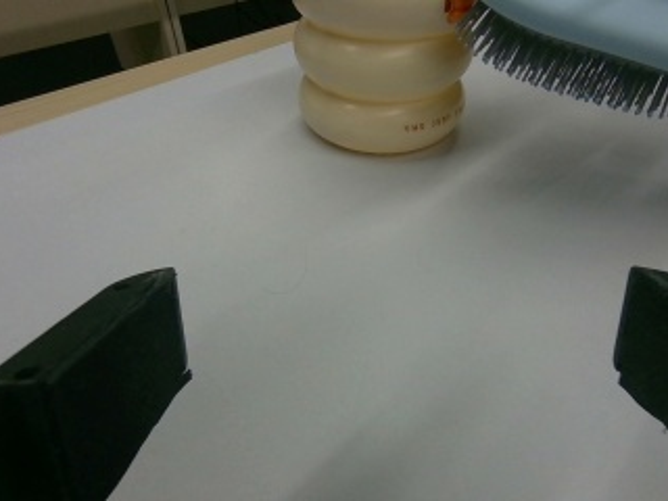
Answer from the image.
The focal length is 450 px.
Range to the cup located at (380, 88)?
approximately 23.6 cm
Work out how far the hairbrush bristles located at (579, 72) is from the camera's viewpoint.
approximately 20.3 cm
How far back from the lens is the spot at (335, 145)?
approximately 28.4 cm
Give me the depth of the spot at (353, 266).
approximately 21.0 cm
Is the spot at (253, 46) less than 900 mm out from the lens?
yes
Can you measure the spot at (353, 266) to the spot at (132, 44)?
approximately 205.9 cm
